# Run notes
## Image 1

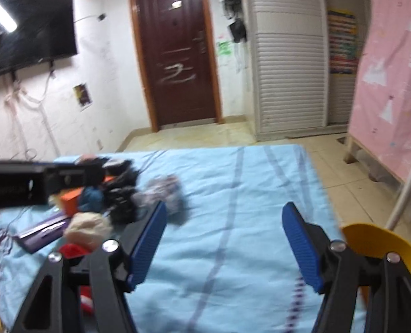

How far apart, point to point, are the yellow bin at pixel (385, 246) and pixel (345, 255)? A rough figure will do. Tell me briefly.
About 0.36 m apart.

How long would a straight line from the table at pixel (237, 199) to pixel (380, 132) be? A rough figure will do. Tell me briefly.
roughly 1.32 m

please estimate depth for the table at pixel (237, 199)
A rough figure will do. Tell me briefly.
Approximately 0.25 m.

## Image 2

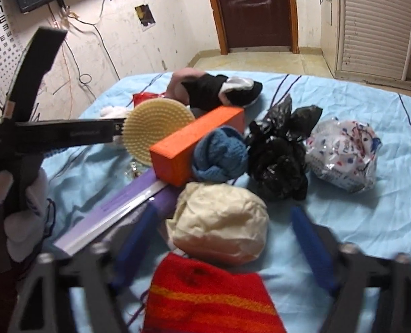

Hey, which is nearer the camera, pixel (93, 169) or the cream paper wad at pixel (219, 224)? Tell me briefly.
The cream paper wad at pixel (219, 224).

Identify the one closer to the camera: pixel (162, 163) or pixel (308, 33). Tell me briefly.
Pixel (162, 163) is in front.

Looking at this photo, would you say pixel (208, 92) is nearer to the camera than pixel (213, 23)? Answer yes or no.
Yes.

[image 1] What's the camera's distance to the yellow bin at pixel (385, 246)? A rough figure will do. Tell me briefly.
0.26 m from the camera.

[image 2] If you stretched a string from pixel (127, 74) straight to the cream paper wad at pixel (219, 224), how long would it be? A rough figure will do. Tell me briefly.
Best guess: 1.43 m.

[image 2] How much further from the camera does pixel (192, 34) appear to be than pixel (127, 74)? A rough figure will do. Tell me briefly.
It's 0.81 m deeper.

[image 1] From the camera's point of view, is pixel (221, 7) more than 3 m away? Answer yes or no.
No.

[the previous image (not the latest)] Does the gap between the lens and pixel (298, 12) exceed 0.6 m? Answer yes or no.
Yes.

